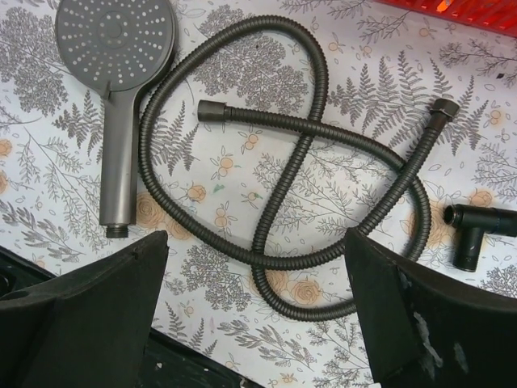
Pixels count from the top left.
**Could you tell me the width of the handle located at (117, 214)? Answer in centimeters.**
About 3.1 centimeters.

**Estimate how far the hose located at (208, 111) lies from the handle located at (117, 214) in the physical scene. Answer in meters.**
That's roughly 0.128 meters.

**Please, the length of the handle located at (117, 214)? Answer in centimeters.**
14.0 centimeters end to end.

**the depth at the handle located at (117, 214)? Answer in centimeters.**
I'd say 28.5 centimeters.

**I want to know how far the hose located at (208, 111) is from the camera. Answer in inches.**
12.0 inches from the camera.

